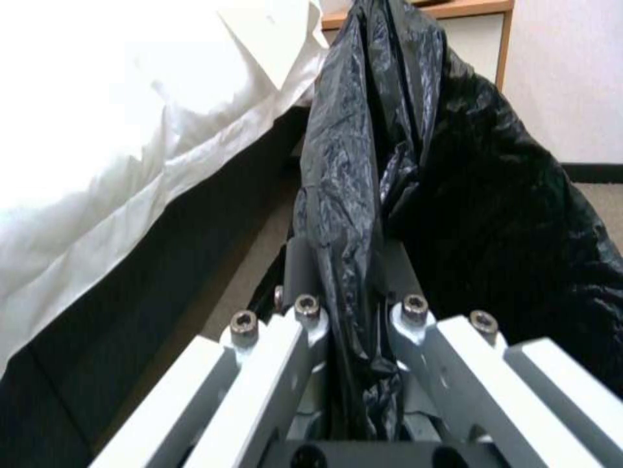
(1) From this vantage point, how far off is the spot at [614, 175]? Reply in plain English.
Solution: Its depth is about 0.938 m.
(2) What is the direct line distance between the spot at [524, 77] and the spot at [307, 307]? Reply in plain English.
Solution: It's about 1.094 m.
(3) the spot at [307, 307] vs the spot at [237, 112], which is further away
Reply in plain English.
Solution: The spot at [237, 112] is the more distant one.
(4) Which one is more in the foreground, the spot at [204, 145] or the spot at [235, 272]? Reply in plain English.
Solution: That would be the spot at [204, 145].
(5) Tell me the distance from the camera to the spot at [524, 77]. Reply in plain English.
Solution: The spot at [524, 77] sits about 0.915 m away.
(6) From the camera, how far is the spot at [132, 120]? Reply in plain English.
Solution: It's roughly 0.295 m from the lens.
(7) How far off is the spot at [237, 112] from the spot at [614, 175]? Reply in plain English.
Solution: It comes to 1.137 m.
